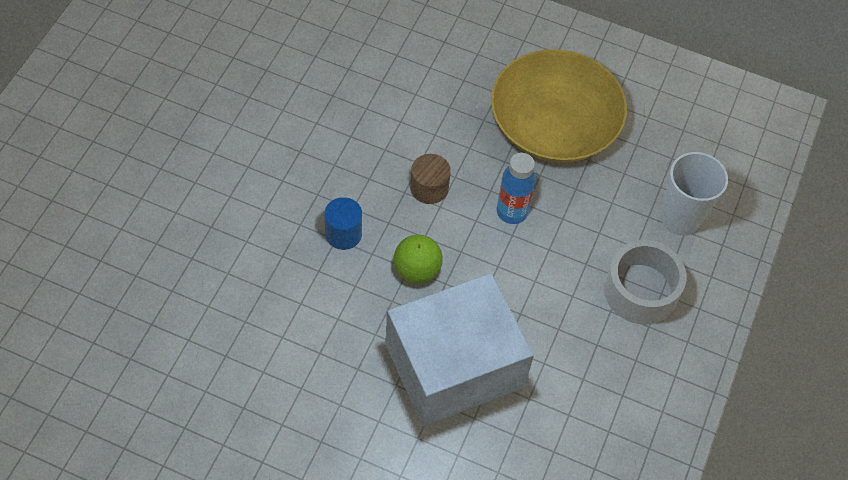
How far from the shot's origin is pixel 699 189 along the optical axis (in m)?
1.611

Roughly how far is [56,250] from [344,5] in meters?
0.537

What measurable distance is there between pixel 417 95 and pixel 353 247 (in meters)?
0.254

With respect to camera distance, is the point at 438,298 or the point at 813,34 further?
the point at 813,34

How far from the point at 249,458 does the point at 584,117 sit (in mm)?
646

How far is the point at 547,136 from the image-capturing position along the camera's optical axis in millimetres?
1688

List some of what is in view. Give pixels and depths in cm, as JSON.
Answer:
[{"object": "bowl", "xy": [558, 105], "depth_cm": 171.4}, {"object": "bottle", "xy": [516, 189], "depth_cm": 155.2}]

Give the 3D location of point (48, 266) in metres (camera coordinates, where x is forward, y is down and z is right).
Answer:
(1.559, 0.033, -0.466)

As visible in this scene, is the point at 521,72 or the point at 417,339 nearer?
the point at 417,339

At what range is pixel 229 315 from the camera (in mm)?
1537

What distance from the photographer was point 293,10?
178.1 centimetres

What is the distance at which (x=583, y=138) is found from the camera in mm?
1687

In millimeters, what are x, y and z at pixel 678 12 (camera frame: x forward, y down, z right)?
(3015, -546, 611)

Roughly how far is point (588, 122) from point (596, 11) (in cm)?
137.4

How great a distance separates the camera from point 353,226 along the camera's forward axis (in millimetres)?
1549

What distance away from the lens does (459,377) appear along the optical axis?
55.47 inches

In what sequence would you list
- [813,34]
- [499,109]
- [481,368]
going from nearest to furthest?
[481,368] < [499,109] < [813,34]

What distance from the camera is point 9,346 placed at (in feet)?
4.931
